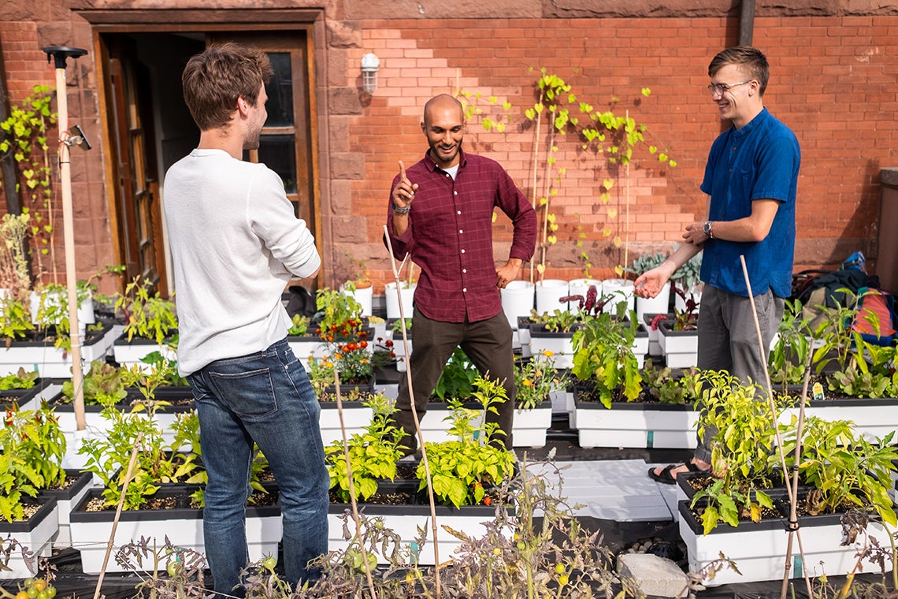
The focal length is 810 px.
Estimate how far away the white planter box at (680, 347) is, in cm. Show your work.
Edge pixels: (672, 320), (672, 368)
True span ≈ 32.9 cm
Span in pixels = 368 - 320 = 48 px
Depth = focal length × true span / span in pixels = 810 × 32.9 / 48 = 555.2 cm
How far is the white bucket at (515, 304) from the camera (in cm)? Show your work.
Edge pixels: (516, 280), (516, 328)
True span ≈ 38.2 cm
Span in pixels = 328 - 280 = 48 px
Depth = focal length × true span / span in pixels = 810 × 38.2 / 48 = 644.6 cm
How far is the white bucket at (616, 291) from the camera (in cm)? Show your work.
Edge pixels: (613, 278), (613, 313)
True span ≈ 28.3 cm
Span in pixels = 313 - 278 = 35 px
Depth = focal length × true span / span in pixels = 810 × 28.3 / 35 = 654.9 cm
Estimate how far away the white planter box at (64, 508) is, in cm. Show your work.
Edge pixels: (85, 471), (55, 547)
True span ≈ 35.5 cm
Span in pixels = √((85 - 55)² + (547 - 471)²) = 82 px
Depth = focal length × true span / span in pixels = 810 × 35.5 / 82 = 350.7 cm
